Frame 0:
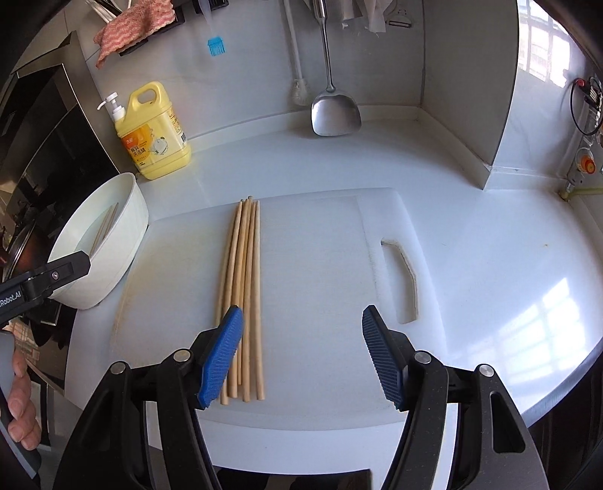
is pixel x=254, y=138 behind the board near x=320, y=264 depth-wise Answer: Yes
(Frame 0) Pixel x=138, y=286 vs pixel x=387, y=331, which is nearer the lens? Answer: Pixel x=387, y=331
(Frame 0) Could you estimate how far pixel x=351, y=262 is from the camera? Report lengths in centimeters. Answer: 23.5 cm
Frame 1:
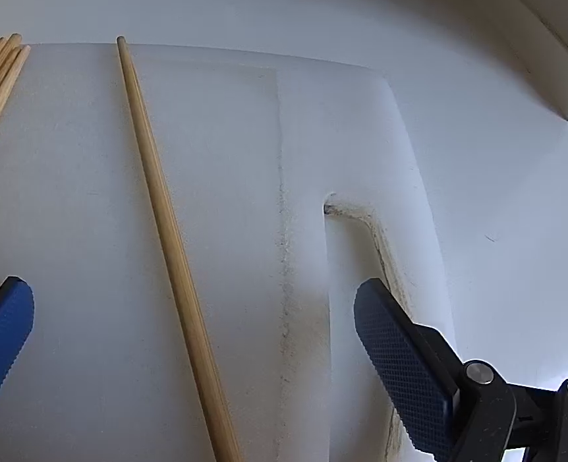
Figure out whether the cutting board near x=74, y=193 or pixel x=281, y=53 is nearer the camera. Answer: The cutting board near x=74, y=193
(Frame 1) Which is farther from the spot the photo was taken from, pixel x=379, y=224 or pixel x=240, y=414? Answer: Pixel x=379, y=224
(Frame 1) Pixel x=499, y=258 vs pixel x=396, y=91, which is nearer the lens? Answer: Pixel x=499, y=258
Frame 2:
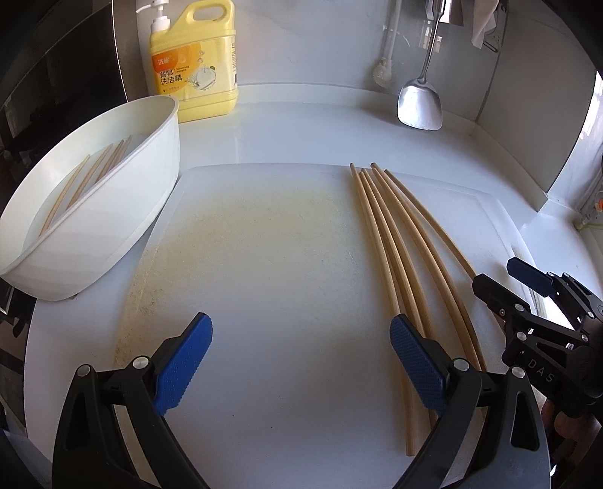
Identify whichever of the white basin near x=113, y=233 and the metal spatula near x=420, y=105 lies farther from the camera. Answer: The metal spatula
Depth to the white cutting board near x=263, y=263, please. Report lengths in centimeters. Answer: 14.8 cm
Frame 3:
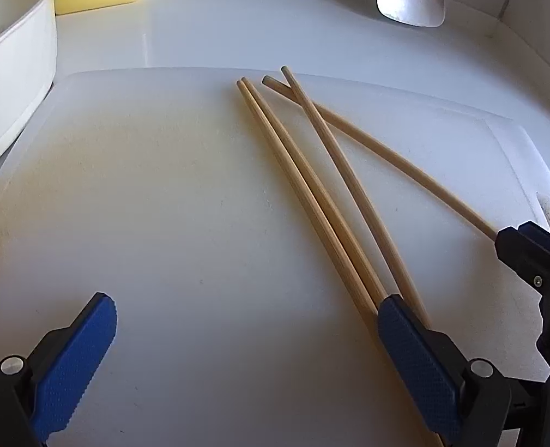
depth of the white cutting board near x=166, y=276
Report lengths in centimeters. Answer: 12.7 cm
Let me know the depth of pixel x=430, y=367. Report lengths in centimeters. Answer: 7.5 cm
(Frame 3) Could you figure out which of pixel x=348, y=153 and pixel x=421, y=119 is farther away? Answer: Pixel x=421, y=119
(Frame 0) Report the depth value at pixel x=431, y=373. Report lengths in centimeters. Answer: 6.2 cm
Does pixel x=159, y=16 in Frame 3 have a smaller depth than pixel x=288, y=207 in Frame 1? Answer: No
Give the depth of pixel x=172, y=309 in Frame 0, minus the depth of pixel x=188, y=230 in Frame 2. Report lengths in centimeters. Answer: 7.1 cm
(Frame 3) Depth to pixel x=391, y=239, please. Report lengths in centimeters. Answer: 14.8 cm
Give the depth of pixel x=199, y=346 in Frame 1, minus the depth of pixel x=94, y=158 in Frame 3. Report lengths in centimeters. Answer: -4.4 cm
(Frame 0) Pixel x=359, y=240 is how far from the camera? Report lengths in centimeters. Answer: 24.9 cm
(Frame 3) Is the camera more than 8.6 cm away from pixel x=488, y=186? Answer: Yes
